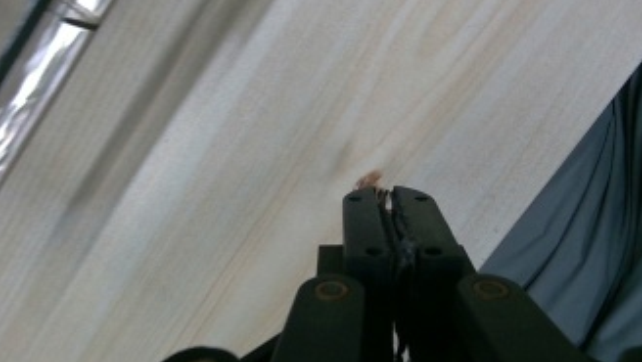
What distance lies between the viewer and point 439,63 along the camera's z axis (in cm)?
14.5

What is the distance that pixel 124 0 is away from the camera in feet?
0.463

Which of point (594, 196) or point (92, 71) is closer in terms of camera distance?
point (92, 71)

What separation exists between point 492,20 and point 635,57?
0.179 feet

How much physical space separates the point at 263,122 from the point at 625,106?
0.204 meters

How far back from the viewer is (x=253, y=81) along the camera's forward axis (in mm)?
146

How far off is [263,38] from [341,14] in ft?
0.089

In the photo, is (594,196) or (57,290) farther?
(594,196)

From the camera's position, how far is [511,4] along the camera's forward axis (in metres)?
0.142

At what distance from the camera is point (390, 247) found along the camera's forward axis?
8.6 centimetres

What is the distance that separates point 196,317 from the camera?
162mm

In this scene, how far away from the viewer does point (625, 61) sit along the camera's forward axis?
0.474 ft

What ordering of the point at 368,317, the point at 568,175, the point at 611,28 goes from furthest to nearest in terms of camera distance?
the point at 568,175
the point at 611,28
the point at 368,317

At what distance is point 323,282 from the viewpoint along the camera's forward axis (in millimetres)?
74

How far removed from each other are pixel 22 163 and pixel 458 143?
15.1cm

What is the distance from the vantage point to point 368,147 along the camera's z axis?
0.151 metres

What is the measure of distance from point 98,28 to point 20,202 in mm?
66

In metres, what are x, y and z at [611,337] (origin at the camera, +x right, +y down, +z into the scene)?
(0.151, 0.082, 0.208)

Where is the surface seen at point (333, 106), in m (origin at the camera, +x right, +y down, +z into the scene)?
(0.005, -0.026, 0.148)

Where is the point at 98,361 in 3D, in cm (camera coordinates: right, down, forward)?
(-8.4, 6.8, 16.5)

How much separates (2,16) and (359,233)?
13.6 centimetres

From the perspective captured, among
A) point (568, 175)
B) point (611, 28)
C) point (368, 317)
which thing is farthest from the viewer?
point (568, 175)

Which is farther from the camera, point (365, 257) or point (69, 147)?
point (69, 147)
